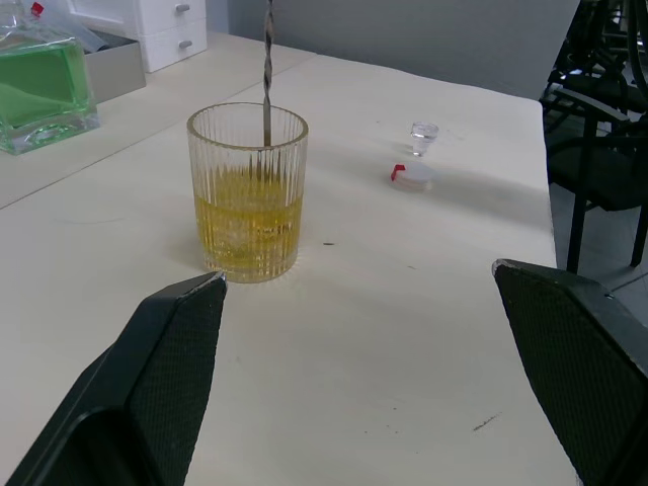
So is the surface at x=586, y=406 further from the camera than 4.3 in, would you say? Yes or no? Answer: No.
how far between the surface at x=305, y=232 and the surface at x=374, y=315
Answer in a sentence. Answer: The direct distance between the surface at x=305, y=232 and the surface at x=374, y=315 works out to 3.6 in.
Say the depth of the surface at x=177, y=439. Answer in a sentence. Answer: The surface at x=177, y=439 appears at a camera distance of 2.7 in.
Not the pixel distance, the real one: how far is the surface at x=530, y=133 from the surface at x=338, y=310? Answer in a sentence. Answer: Taking depth into account, the surface at x=530, y=133 and the surface at x=338, y=310 are 16.7 in apart.
Could you estimate how far the surface at x=318, y=59 is from the camera? Answer in a sentence. Answer: Looking through the camera, the surface at x=318, y=59 is about 27.9 in away.
Can you tell me whether the surface at x=305, y=232 or the surface at x=338, y=310 is closer to the camera? Answer in a sentence. Answer: Comparing the surface at x=305, y=232 and the surface at x=338, y=310, the smaller distance from the camera belongs to the surface at x=338, y=310.
